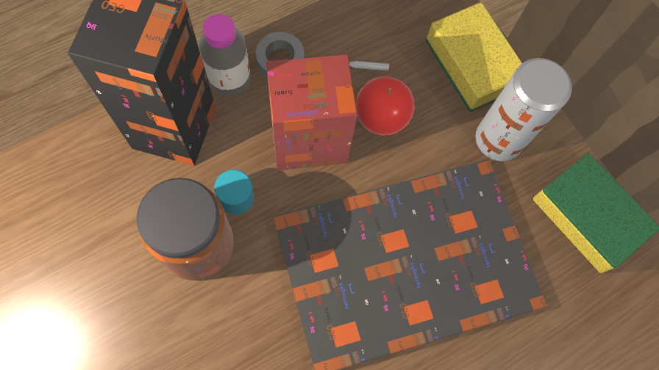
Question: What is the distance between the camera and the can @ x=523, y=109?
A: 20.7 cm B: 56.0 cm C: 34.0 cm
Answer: B

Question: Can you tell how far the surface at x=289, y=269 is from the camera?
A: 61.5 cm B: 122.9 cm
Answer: A

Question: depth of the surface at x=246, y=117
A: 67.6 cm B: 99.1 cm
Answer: A

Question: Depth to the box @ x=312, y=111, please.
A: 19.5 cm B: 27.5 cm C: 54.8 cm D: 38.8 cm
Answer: C

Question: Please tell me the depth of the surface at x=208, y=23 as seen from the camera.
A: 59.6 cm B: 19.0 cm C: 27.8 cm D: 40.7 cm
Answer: A

